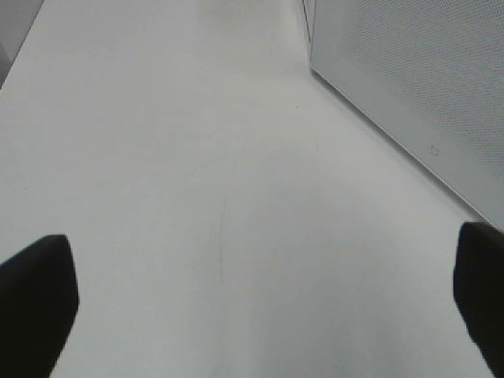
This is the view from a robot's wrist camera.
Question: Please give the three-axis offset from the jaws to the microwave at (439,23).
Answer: right 5.3 inches, up 0.9 inches, forward 10.1 inches

